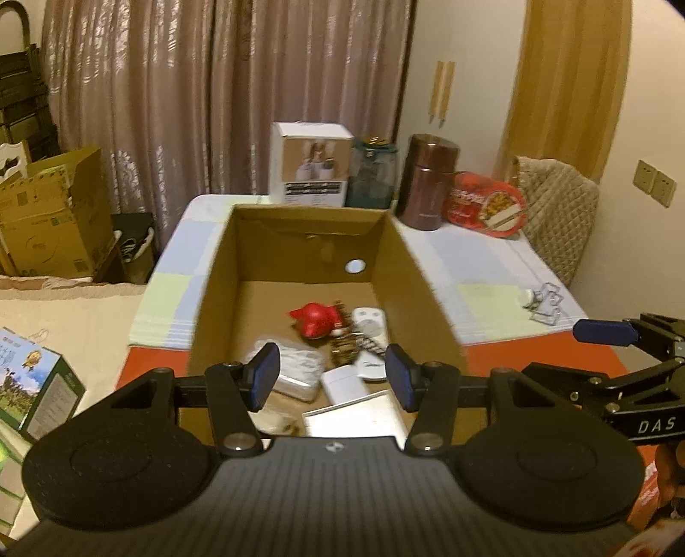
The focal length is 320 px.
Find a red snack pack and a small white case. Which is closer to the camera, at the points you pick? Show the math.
Red snack pack: at (488, 206), depth ≈ 67.8 cm
Small white case: at (345, 384), depth ≈ 33.4 cm
Compare the depths: 33.4 < 67.8
Closer to the camera: small white case
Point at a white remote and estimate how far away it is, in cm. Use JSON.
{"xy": [368, 326], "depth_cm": 41.0}
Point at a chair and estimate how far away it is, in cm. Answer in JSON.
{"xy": [557, 214], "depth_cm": 78.6}
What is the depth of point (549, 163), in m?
0.711
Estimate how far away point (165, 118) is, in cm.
124.3
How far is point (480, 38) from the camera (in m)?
0.700
